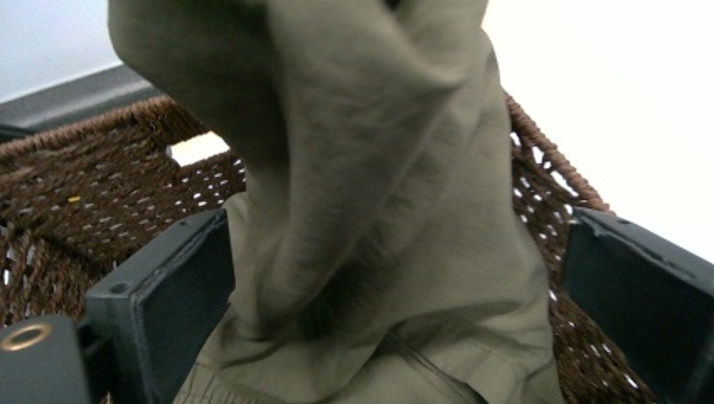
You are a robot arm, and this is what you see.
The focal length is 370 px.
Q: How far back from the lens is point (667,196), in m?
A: Close to 0.272 m.
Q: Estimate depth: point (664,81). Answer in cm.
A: 32.9 cm or so.
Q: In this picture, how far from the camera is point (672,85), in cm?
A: Point (672,85) sits about 32.6 cm away.
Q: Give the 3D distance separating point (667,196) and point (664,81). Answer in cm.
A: About 12.7 cm apart.
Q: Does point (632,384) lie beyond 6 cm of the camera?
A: yes
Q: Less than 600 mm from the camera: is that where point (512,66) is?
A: yes
